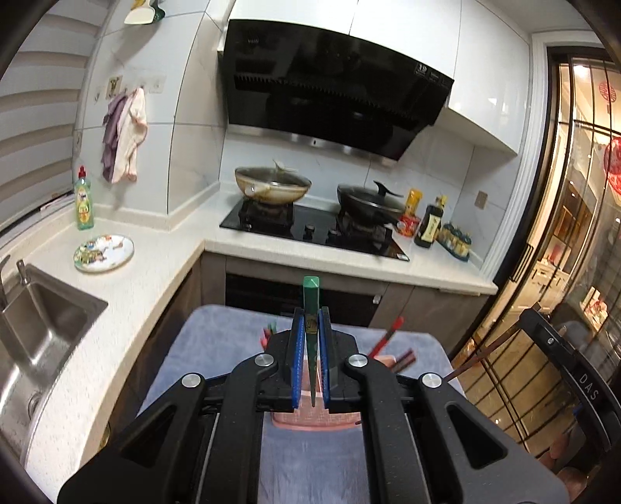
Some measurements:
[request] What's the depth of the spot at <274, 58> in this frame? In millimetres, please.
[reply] About 657 millimetres.
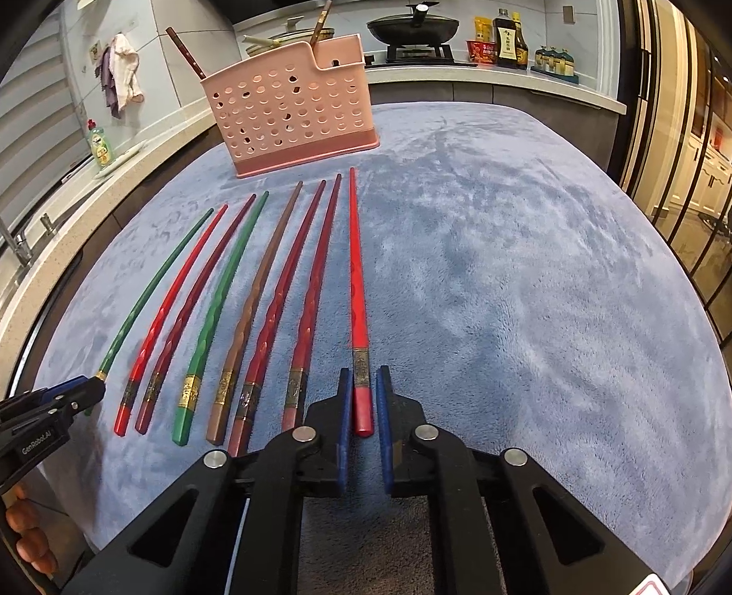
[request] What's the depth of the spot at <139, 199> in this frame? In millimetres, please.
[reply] About 421 millimetres.
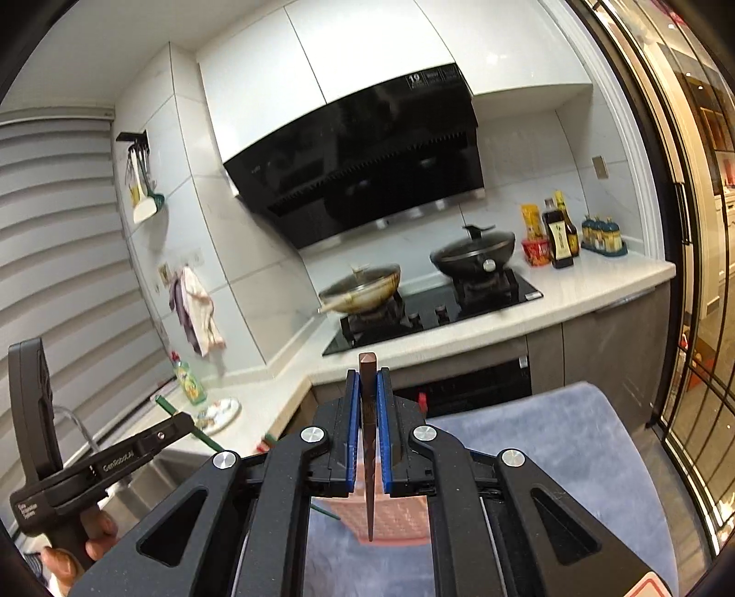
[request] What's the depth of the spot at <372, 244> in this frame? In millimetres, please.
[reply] About 1294 millimetres.
